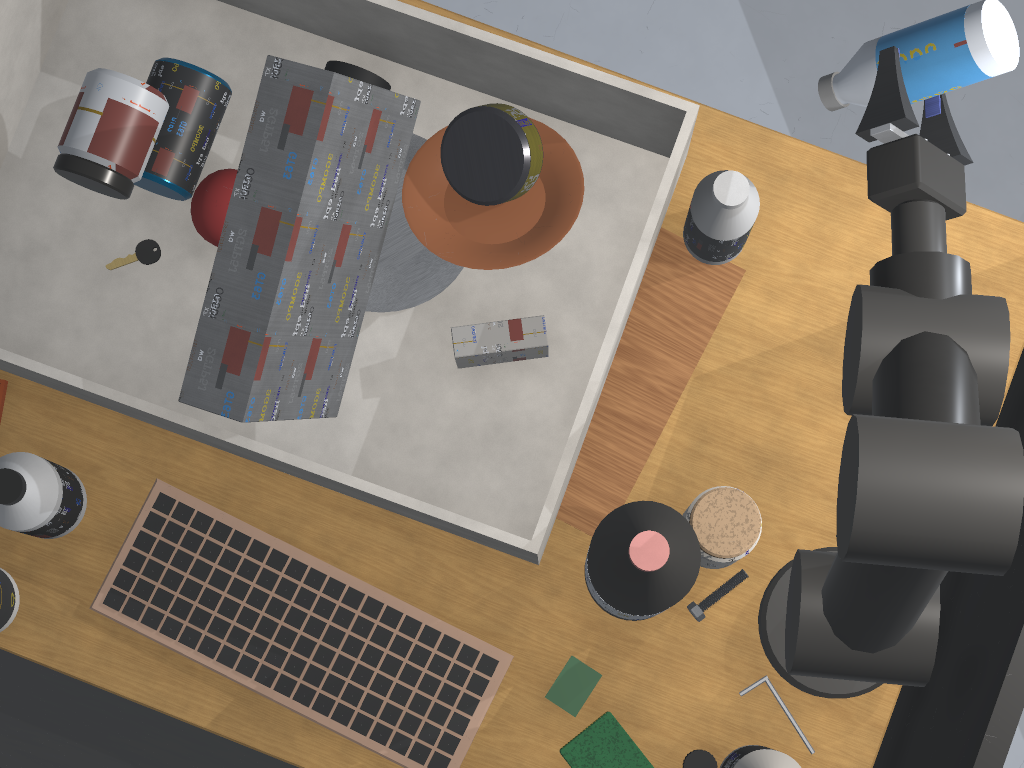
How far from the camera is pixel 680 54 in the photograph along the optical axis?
272.0 centimetres

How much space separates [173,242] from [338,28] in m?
0.247

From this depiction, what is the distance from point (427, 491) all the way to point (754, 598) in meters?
0.308

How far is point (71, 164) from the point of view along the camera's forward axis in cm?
176.7

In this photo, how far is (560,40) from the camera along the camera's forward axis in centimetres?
272.6

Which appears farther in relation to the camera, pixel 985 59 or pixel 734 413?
pixel 734 413

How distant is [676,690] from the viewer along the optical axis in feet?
6.085

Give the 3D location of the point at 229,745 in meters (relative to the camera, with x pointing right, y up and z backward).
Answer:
(-0.334, -0.427, -2.471)

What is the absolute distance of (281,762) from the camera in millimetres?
2513

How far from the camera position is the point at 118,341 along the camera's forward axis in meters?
1.905

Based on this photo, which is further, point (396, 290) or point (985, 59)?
point (396, 290)

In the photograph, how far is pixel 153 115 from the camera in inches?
70.34

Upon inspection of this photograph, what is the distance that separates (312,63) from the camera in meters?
1.938

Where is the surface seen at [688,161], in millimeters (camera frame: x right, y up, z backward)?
(162, 204, -1921)

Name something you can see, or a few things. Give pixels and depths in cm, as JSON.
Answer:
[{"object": "bottle", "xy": [932, 56], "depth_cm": 163.2}, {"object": "box", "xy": [500, 341], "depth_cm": 183.0}]

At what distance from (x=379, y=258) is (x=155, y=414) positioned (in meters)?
0.276

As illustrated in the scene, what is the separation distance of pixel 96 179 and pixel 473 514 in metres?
0.443
